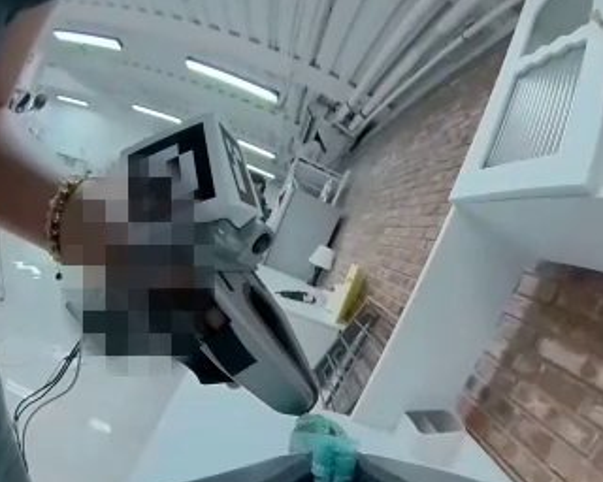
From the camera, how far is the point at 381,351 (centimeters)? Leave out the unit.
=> 109.0
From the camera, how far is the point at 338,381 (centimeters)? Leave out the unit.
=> 122.5
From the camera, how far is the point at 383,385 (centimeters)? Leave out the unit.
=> 51.9
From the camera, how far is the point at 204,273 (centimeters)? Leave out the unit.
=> 15.5
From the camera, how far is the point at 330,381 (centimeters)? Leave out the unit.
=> 121.0
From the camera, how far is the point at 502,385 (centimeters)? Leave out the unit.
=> 49.7
